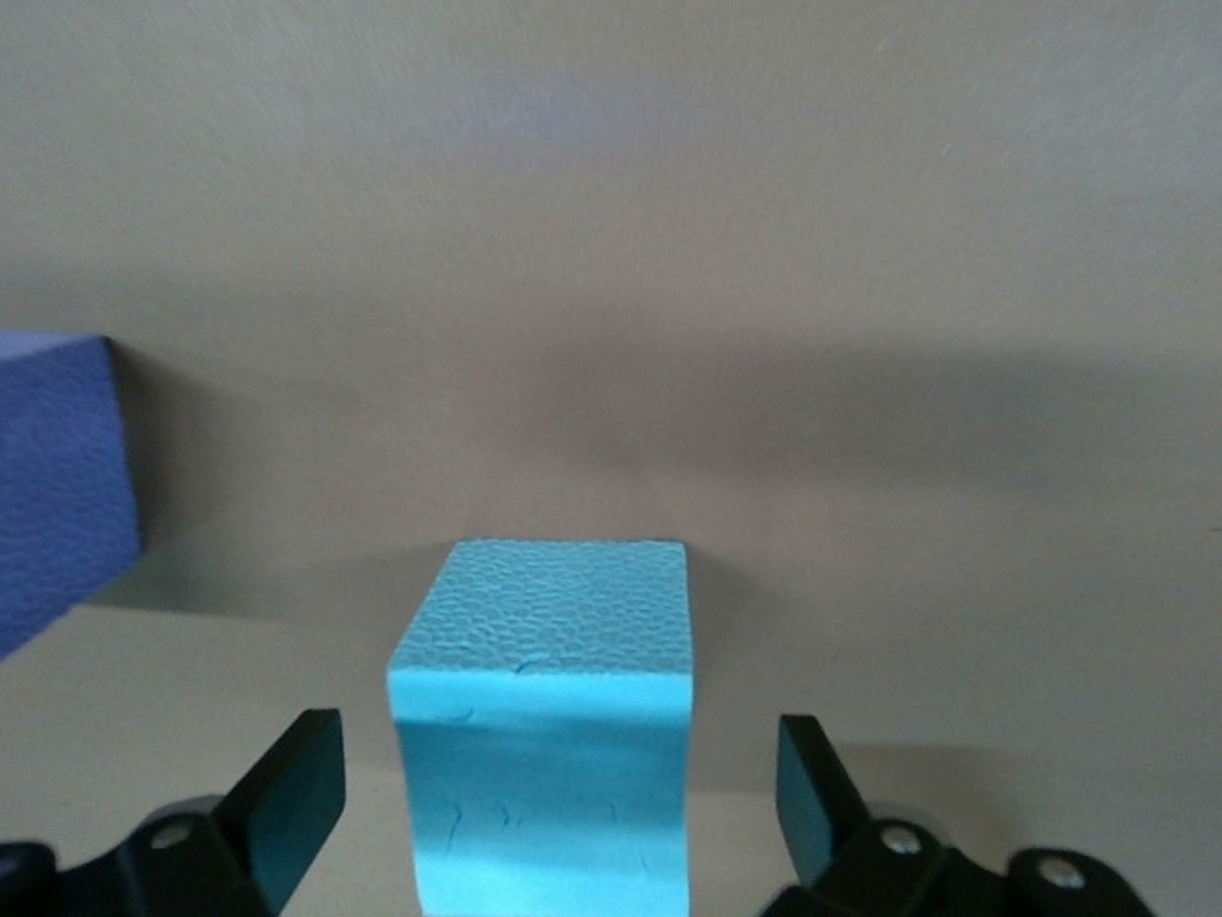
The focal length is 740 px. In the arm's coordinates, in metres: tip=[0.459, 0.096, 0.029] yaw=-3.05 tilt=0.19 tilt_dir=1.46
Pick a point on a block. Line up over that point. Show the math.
Block: pixel (543, 736)
Going straight down, the gripper lands at: (567, 730)
Gap right in the picture ≈ -0.002 m
Gap up in the picture ≈ 0.014 m
Picture right, in the arm's axes = (cos(yaw), sin(yaw)) = (cos(-3.05), sin(-3.05)) = (-0.996, -0.091)
Picture up, in the arm's axes = (-sin(yaw), cos(yaw)) = (0.091, -0.996)
Move = gap right · picture right + gap up · picture up = -0.002 · (-0.996, -0.091) + 0.014 · (0.091, -0.996) = (0.003, -0.014) m
Target = tip + move = (0.459, 0.096) + (0.003, -0.014) = (0.462, 0.082) m
Length of the move = √(0.003² + (-0.014)²) = 0.014 m
Lined up to begin with (within 0.02 m)? 0.014 < 0.02, so yes
